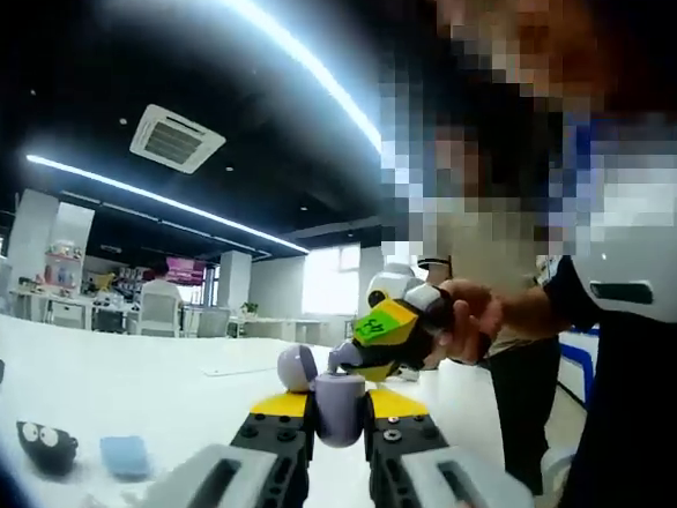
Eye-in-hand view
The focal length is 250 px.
Compared with the spot at (356, 164), is the spot at (147, 378) closer to the camera? Return a boolean.
True
Compared with the spot at (311, 337), is the spot at (328, 79) closer to the camera? Return a boolean.
True
Compared with the spot at (192, 142), is the spot at (313, 149) closer to the camera? Return a boolean.
False
In this picture, how far from the camera is the spot at (231, 159) (m)?
2.65 m
how far away is the spot at (328, 79) from the spot at (192, 142)
I need it in m.
1.51 m
